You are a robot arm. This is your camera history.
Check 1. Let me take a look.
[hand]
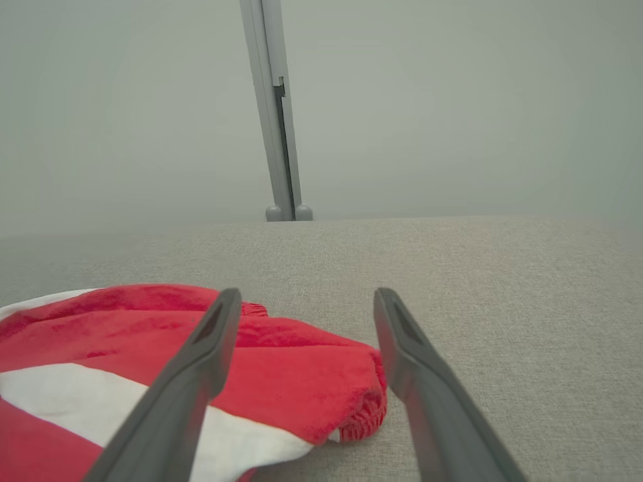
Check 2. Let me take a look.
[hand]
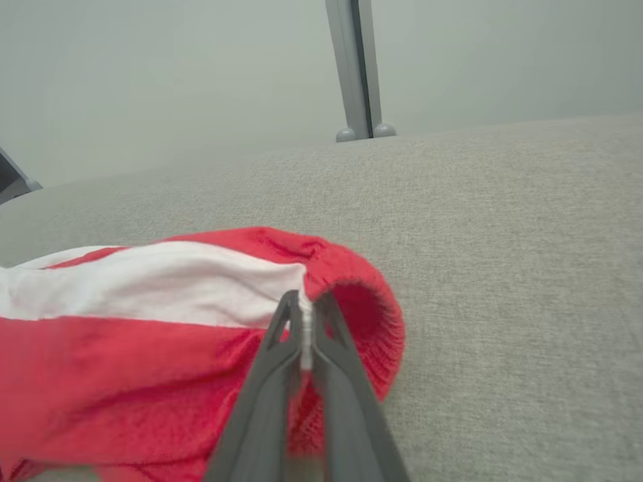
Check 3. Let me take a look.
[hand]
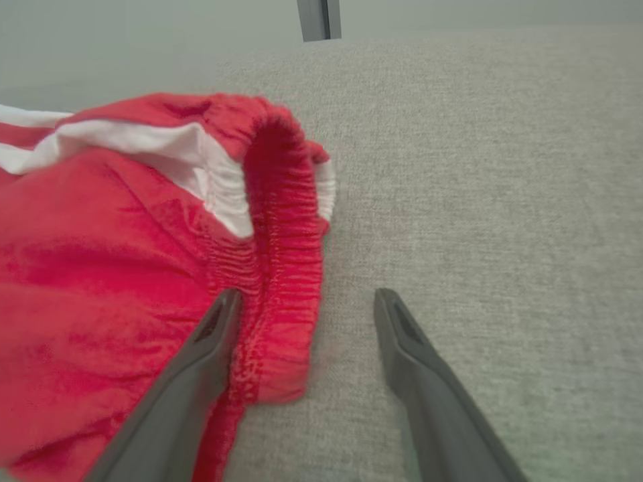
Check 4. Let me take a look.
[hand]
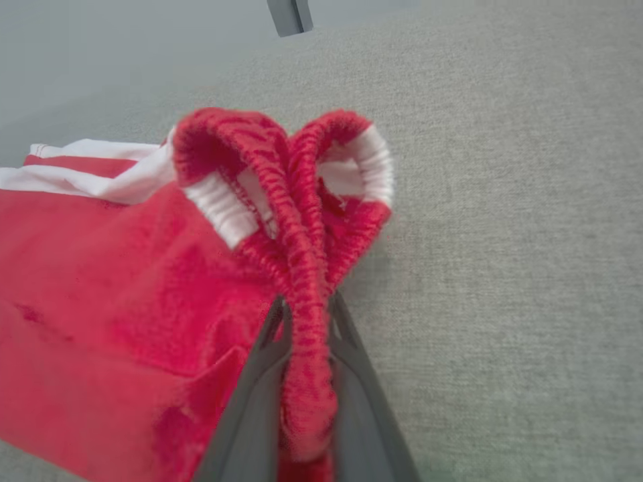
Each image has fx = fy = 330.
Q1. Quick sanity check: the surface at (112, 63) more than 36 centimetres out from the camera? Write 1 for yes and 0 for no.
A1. 1

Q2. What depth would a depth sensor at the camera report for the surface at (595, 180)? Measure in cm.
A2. 13.0 centimetres

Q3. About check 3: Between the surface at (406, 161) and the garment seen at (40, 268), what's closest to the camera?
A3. The garment seen at (40, 268)

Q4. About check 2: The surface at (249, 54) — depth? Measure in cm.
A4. 59.9 centimetres

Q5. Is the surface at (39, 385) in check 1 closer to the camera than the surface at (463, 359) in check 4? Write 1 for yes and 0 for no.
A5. 0

